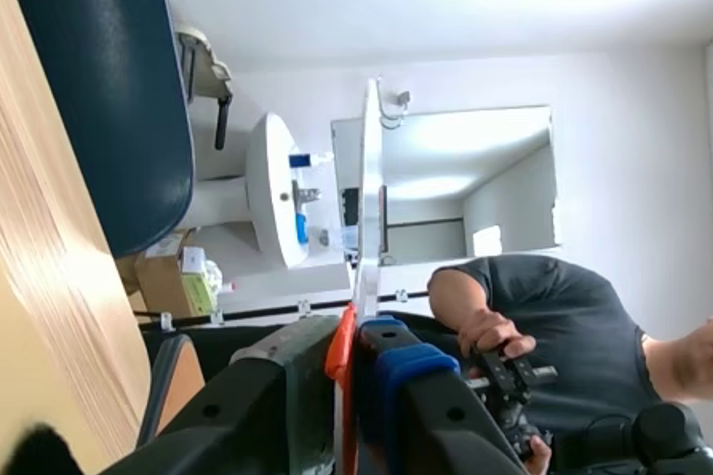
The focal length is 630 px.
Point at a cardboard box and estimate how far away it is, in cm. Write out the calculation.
Pixel: (170, 267)
Endpoints: (140, 284), (204, 270)
Size in pixels = sqrt((204 - 140)^2 + (284 - 270)^2) = 66 px
Physical size ≈ 20.1 cm
Distance = focal length * physical size / size in pixels = 630 * 20.1 / 66 = 191.9 cm
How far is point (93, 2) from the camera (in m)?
0.466
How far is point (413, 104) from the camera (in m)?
2.507
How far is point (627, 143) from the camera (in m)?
2.545
